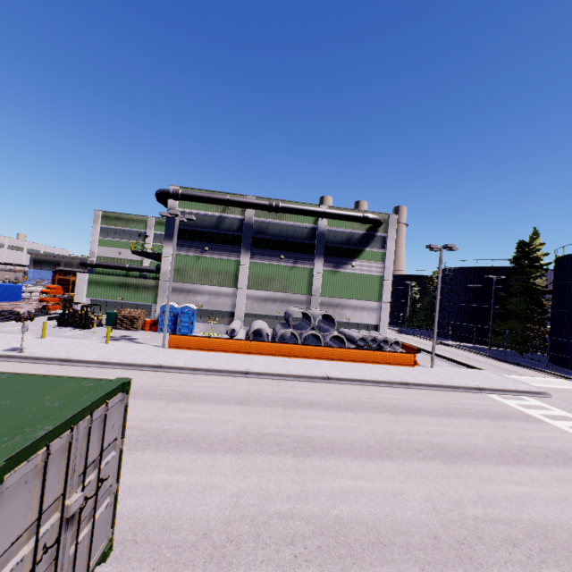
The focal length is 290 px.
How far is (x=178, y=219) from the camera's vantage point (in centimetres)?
2122

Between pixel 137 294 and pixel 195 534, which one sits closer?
pixel 195 534

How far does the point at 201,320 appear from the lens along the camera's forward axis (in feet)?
99.3

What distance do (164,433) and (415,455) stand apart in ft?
28.0

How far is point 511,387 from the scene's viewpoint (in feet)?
63.3

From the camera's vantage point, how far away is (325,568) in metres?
5.36

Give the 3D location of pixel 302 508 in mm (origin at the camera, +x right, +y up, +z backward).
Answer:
(395, -5309, -6836)

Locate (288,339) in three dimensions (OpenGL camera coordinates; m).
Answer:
(0.23, -5.51, -29.66)

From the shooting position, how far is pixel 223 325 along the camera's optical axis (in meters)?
30.4

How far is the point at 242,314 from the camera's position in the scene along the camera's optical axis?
3038cm

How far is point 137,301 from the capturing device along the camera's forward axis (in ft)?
96.9

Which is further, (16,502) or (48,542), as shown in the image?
(48,542)

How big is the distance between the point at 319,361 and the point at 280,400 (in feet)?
27.6

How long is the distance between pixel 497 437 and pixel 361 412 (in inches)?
215

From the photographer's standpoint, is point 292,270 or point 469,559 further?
point 292,270

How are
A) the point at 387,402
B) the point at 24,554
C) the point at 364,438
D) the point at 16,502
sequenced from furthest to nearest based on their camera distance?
the point at 387,402, the point at 364,438, the point at 24,554, the point at 16,502

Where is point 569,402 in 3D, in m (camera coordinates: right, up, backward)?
(17.83, -7.33, -17.97)

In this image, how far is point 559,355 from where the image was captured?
2873 cm

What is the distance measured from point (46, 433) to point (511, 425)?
56.7ft

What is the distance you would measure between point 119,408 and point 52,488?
126cm

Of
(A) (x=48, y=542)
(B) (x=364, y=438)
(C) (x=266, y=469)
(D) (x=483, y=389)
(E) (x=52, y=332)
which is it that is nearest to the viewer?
(A) (x=48, y=542)

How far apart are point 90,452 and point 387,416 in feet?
41.0

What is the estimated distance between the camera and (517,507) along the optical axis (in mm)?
7617
